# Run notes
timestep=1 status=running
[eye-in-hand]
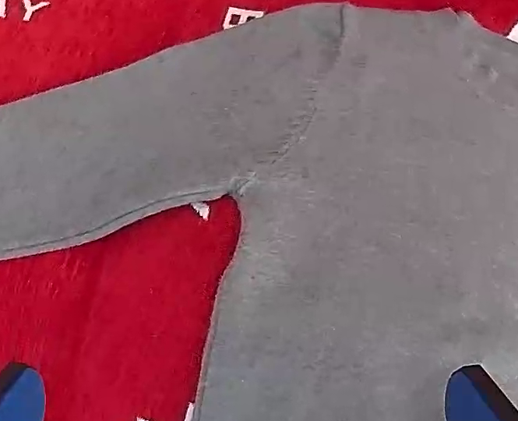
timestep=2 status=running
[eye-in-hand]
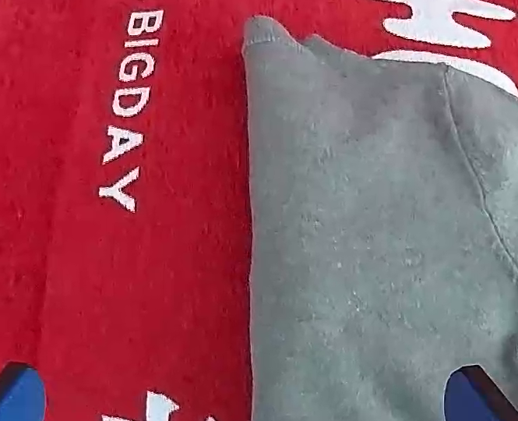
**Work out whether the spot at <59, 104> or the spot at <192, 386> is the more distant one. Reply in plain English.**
The spot at <59, 104> is farther.

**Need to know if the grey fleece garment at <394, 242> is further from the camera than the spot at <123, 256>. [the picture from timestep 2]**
no

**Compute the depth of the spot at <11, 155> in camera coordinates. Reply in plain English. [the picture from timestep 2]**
Estimated at 14.3 in.

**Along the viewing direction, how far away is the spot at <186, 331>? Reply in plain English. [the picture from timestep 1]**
Estimated at 12.7 in.

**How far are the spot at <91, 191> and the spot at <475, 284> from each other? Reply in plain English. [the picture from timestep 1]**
Around 11.2 in, point to point.

